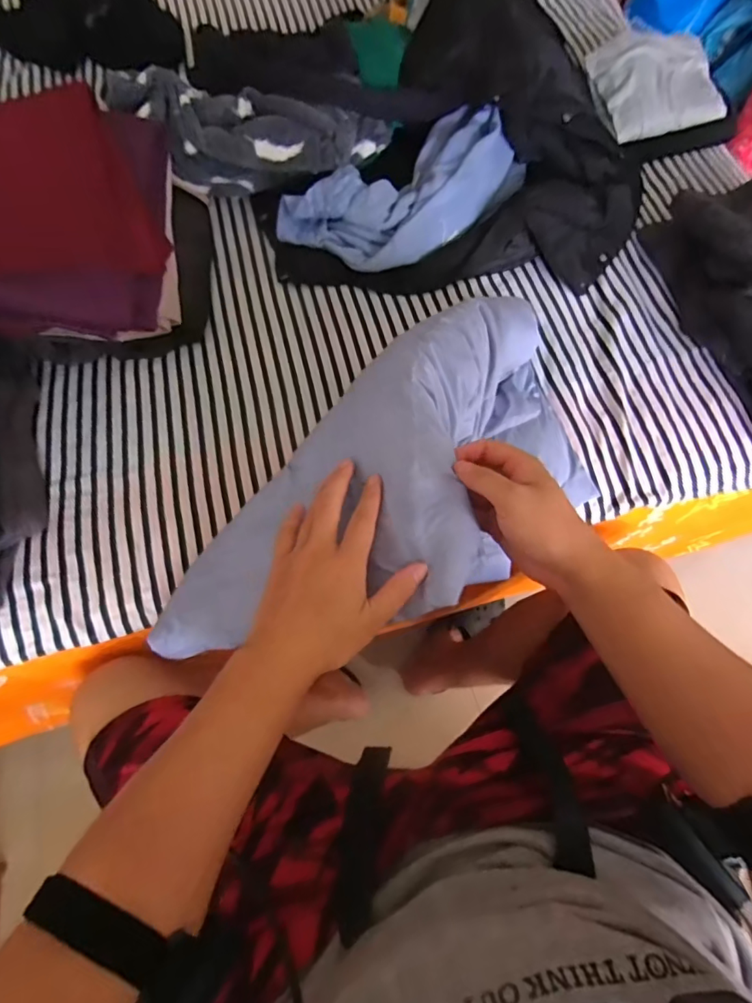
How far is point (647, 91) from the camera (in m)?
0.80
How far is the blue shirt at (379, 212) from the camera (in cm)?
76.9
